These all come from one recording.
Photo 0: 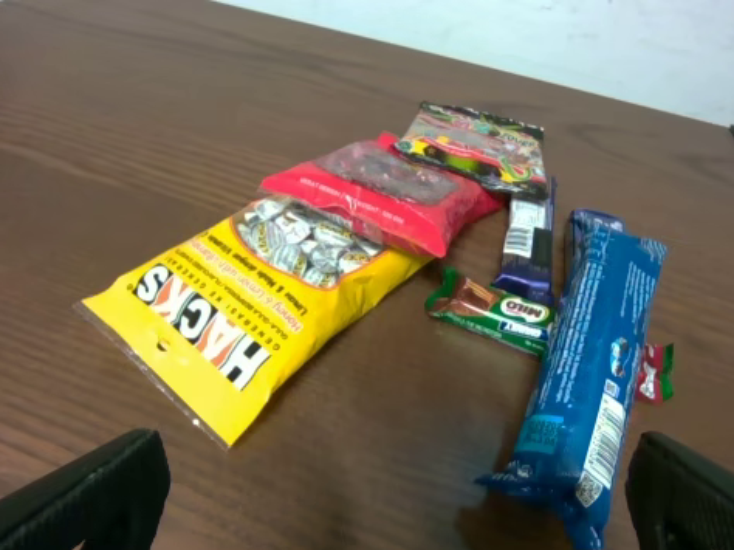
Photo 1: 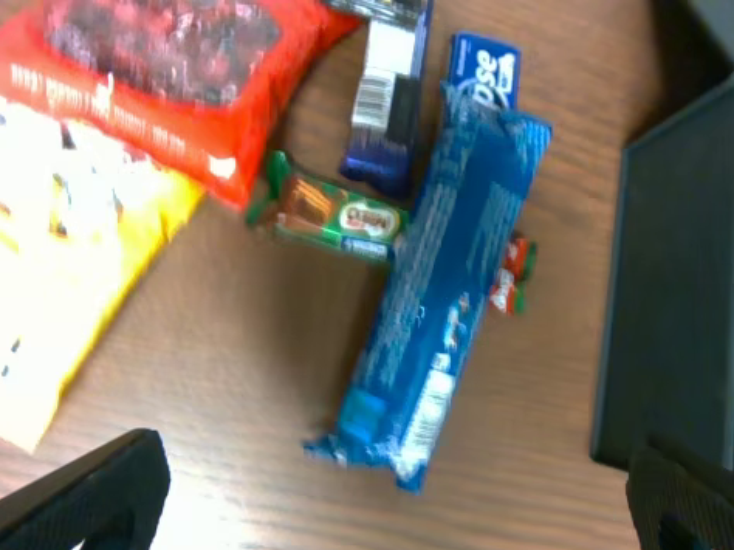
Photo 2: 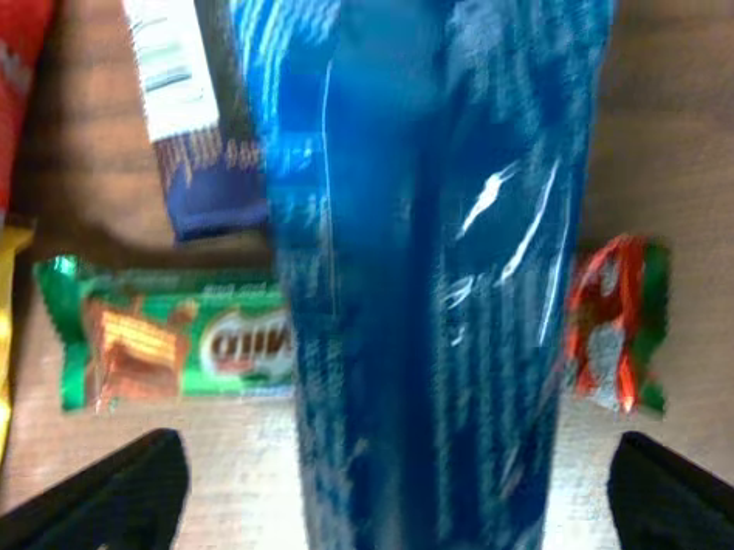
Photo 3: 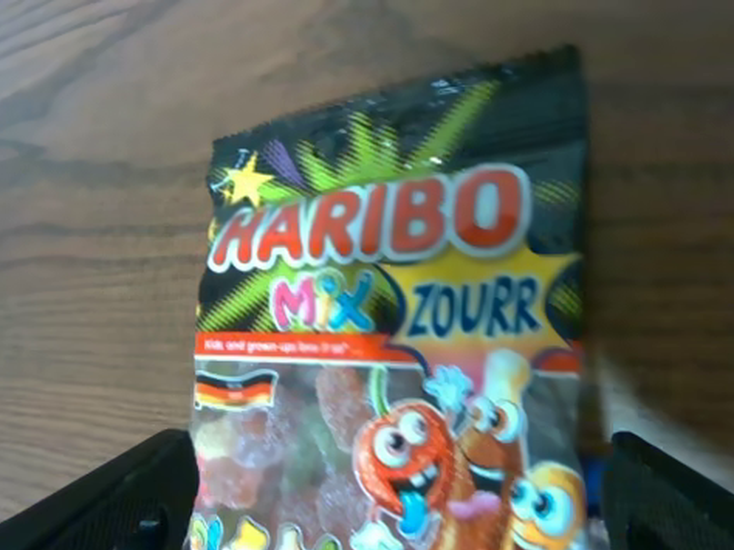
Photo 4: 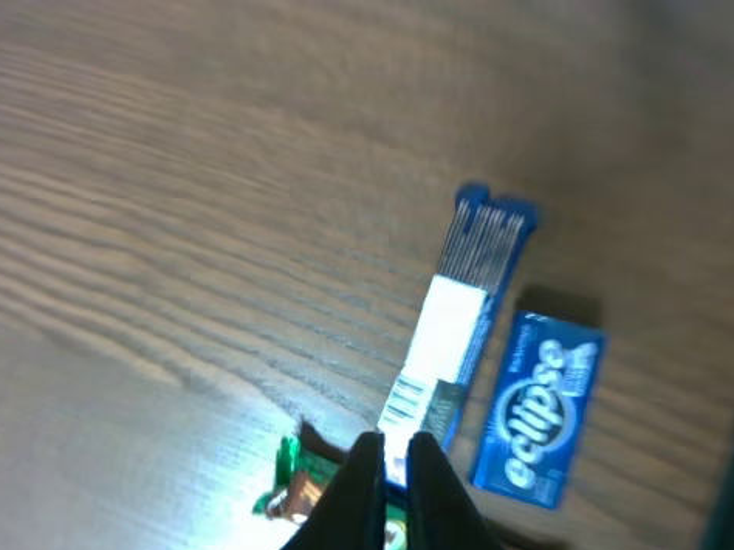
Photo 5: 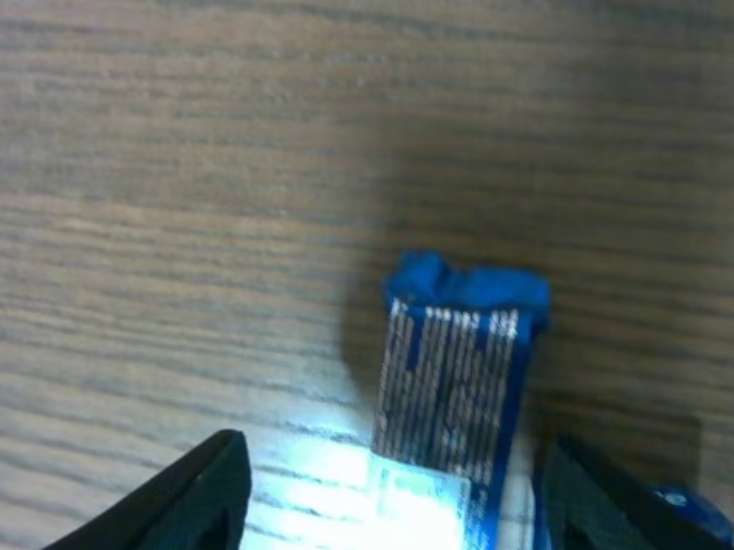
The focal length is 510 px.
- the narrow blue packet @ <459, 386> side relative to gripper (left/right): right
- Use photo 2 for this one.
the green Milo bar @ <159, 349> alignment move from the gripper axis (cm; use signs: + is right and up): [-5.1, 1.0]
